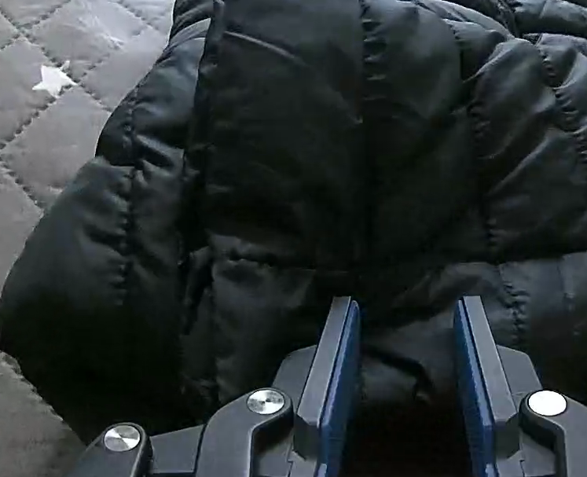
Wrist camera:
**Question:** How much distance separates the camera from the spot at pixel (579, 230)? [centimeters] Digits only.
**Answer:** 15.0

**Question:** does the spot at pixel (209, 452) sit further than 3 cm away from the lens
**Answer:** Yes

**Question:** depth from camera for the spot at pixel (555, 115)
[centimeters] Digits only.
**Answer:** 15.9

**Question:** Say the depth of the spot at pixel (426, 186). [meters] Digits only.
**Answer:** 0.147

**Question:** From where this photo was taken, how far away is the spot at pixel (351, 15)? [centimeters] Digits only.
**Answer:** 15.2

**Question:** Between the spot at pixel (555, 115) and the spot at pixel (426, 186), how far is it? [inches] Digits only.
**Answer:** 2.6

